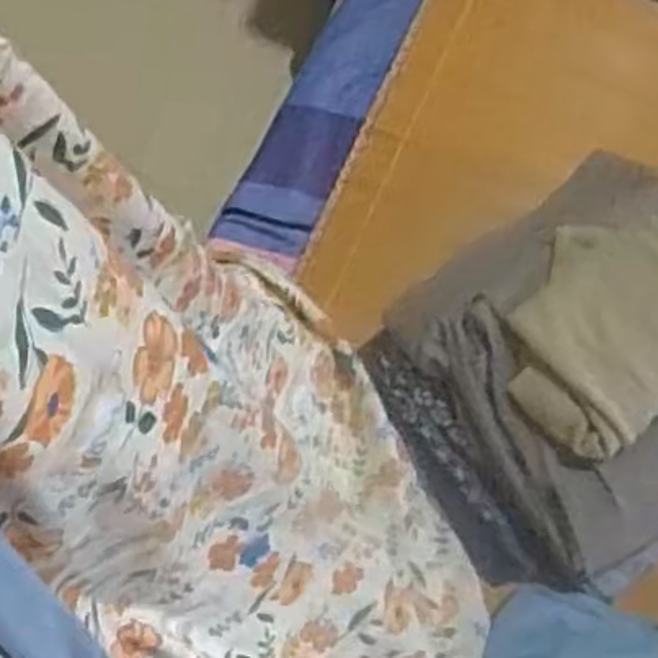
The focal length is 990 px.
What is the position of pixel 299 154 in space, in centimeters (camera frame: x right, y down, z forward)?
(-3.2, -16.8, 101.7)

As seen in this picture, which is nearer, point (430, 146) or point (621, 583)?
point (621, 583)

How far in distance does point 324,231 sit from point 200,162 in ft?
1.914

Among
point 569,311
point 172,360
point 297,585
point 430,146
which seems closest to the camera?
point 172,360

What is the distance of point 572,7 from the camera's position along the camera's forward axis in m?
1.085

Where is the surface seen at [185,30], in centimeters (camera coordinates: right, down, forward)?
(-22.3, -44.4, 156.7)

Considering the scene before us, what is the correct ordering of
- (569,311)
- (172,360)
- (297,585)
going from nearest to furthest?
1. (172,360)
2. (297,585)
3. (569,311)

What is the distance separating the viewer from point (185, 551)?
0.521 metres

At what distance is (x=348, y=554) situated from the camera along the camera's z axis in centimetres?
65.1

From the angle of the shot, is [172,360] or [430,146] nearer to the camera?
[172,360]

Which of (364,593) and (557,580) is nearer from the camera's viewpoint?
(364,593)

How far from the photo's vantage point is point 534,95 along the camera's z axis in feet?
3.392

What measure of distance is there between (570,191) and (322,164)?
9.32 inches

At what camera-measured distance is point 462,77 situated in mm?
1047

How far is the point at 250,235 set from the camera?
3.216 feet

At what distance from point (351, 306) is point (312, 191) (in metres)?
0.126

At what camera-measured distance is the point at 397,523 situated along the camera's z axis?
83.0 centimetres

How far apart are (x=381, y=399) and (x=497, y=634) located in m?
0.220

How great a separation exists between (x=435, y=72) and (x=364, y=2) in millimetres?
131

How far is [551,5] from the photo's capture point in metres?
1.085

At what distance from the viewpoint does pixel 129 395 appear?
15.36 inches

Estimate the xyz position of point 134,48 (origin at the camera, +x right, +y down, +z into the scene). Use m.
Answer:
(-0.296, -0.414, 1.540)

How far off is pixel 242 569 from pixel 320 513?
0.206ft
